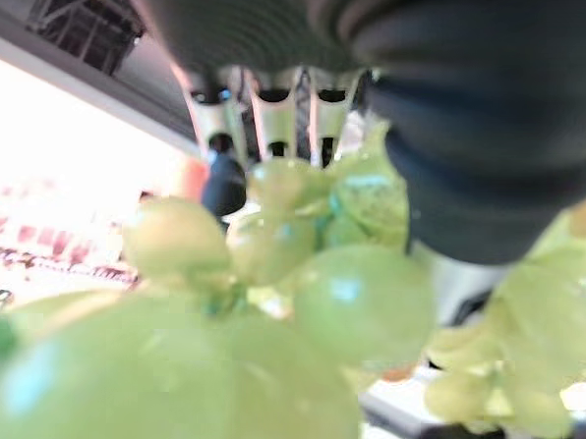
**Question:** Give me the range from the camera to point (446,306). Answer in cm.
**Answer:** Somewhere near 7 centimeters.

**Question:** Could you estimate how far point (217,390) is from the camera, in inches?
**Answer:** Roughly 2 inches from the viewpoint.

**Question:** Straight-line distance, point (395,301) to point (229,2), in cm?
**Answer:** Looks like 8 centimeters.

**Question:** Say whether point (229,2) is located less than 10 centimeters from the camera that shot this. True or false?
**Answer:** True

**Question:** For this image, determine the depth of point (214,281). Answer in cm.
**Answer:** It's 8 centimeters away.

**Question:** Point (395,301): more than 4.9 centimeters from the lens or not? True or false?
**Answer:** True

